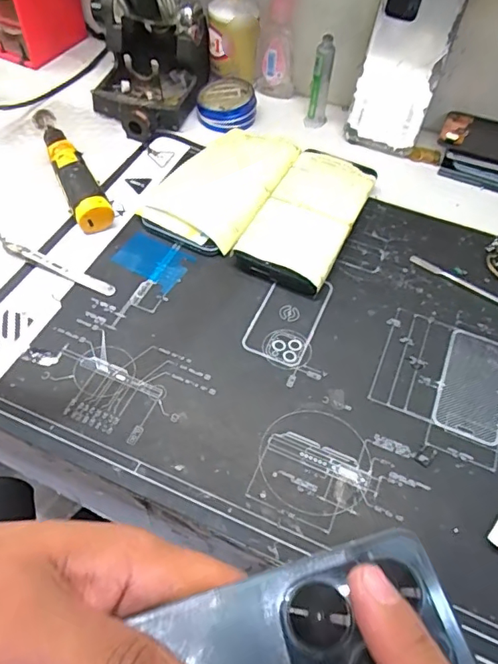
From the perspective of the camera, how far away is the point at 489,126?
51.5 cm

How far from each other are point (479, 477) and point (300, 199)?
0.863 ft

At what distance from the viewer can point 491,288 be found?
0.424 m

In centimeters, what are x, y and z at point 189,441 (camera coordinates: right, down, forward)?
(-3.9, 7.2, 33.4)

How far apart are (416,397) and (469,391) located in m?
0.040

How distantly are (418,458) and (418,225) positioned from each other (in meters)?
0.228

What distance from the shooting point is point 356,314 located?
401 mm

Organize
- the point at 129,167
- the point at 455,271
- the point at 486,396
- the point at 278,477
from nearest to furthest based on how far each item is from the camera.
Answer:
the point at 278,477 < the point at 486,396 < the point at 455,271 < the point at 129,167

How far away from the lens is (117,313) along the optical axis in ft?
1.283

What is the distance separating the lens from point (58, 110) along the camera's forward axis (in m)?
0.521

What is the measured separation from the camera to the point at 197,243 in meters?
0.431

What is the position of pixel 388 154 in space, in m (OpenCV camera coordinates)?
(0.144, -0.183, 0.524)

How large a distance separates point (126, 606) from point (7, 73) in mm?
610

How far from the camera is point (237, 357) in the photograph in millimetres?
375

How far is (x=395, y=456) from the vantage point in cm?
33.5

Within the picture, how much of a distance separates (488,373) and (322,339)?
0.406 ft

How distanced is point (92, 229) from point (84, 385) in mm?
149

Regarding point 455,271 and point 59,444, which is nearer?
point 59,444

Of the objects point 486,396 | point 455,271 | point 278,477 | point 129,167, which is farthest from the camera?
point 129,167

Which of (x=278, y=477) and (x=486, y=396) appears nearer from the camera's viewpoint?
(x=278, y=477)

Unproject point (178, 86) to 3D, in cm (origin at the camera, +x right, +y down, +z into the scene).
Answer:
(-7.8, -27.1, 56.1)

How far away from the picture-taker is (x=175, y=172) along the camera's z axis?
47.6 cm

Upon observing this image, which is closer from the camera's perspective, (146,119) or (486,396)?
(486,396)
